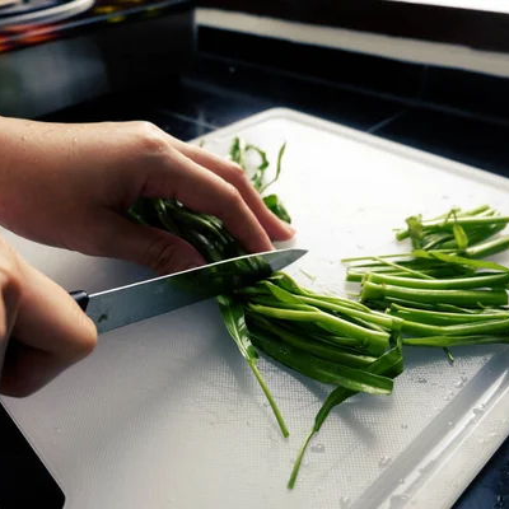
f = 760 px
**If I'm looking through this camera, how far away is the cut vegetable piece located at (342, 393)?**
~33.5 centimeters

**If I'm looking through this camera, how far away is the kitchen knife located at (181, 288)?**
~36.3 centimeters

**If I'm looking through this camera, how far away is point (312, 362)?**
~35.1 centimeters

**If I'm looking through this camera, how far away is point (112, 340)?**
~37.4 centimeters

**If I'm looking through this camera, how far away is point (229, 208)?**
~37.9 centimeters

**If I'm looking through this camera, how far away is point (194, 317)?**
~38.6 centimeters

